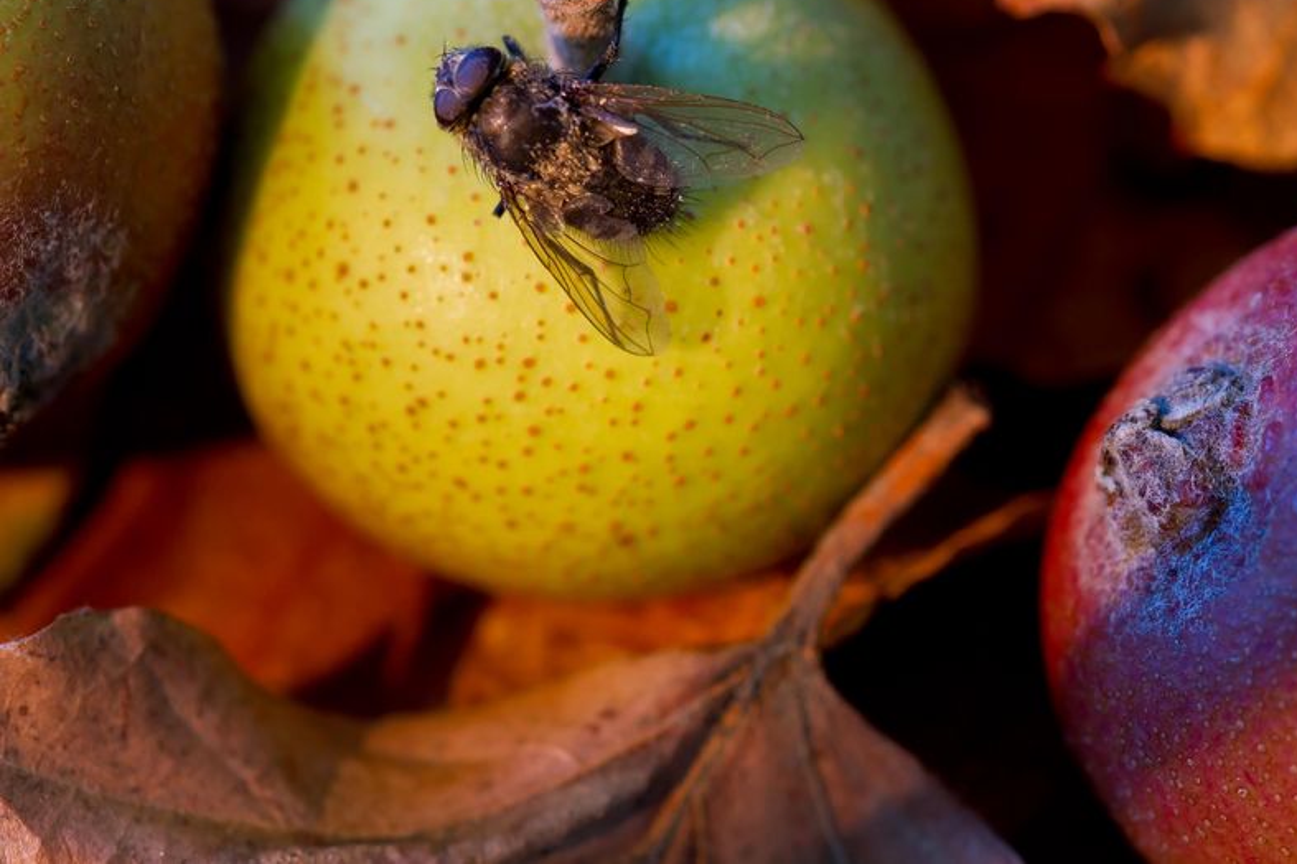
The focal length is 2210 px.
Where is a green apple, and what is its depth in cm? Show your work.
Location: (498, 342)
Edge pixels: (234, 256), (973, 262)
Apparent span = √((973 - 234)² + (262 - 256)²) = 739 px
True span ≈ 2.5 cm
Depth = focal length × true span / apparent span = 2210 × 2.5 / 739 = 7.5 cm
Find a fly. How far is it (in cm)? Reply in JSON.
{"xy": [599, 165], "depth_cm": 6.9}
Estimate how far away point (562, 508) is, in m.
0.074
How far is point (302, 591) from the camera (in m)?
0.086
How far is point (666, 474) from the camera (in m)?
0.074
